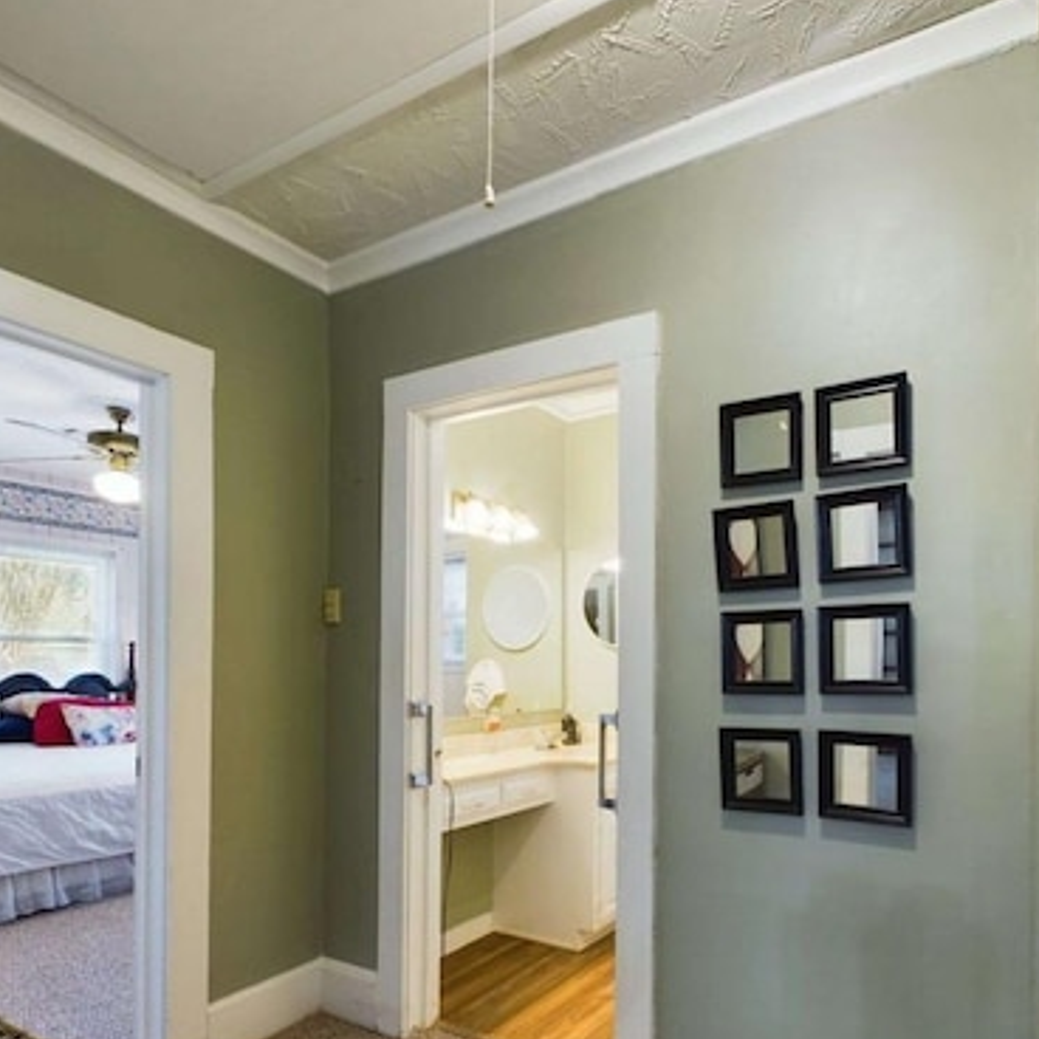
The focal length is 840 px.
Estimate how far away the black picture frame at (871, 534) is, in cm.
179.7
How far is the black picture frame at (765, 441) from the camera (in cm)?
192.5
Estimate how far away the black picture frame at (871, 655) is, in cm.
179.5
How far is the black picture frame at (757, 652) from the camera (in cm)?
191.5
